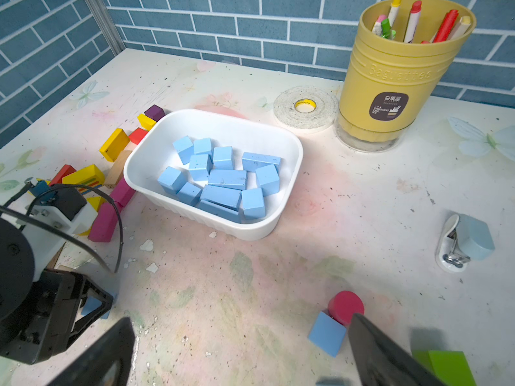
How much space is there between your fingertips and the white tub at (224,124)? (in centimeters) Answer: I estimate 32.2 cm.
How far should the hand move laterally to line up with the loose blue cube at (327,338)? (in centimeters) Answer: It comes to 9.5 cm to the right.
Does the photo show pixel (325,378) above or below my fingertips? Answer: Pixel (325,378) appears below the fingertips in the photo.
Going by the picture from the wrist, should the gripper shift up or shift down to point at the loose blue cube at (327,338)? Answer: Down in the wrist-cam view.
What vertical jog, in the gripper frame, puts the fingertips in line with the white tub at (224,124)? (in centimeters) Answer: It's 3.1 cm up.
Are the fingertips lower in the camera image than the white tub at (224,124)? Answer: Yes.
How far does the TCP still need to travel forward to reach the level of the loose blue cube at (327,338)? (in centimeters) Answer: That'd be 8.4 cm.
